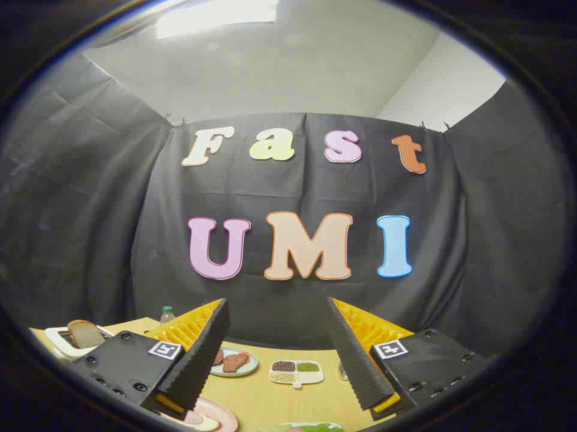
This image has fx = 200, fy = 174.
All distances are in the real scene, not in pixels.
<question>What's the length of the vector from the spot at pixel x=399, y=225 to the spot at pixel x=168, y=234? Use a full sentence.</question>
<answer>Taking depth into account, the spot at pixel x=399, y=225 and the spot at pixel x=168, y=234 are 42.3 inches apart.</answer>
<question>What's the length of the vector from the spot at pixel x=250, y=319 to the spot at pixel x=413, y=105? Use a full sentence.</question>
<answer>Taking depth into account, the spot at pixel x=250, y=319 and the spot at pixel x=413, y=105 are 82.3 inches apart.</answer>
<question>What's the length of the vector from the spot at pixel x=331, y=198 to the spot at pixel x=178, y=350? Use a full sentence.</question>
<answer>Taking depth into account, the spot at pixel x=331, y=198 and the spot at pixel x=178, y=350 are 32.0 inches apart.</answer>
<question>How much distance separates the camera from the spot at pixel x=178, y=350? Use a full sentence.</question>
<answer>The estimated depth of the spot at pixel x=178, y=350 from the camera is 2.2 inches.</answer>
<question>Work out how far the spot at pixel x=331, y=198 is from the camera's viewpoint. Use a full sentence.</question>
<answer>The photo places the spot at pixel x=331, y=198 at a depth of 32.3 inches.</answer>
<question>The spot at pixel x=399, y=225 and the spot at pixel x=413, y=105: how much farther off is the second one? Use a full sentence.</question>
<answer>From the camera, the spot at pixel x=413, y=105 is more distant than the spot at pixel x=399, y=225 by 16.6 inches.</answer>
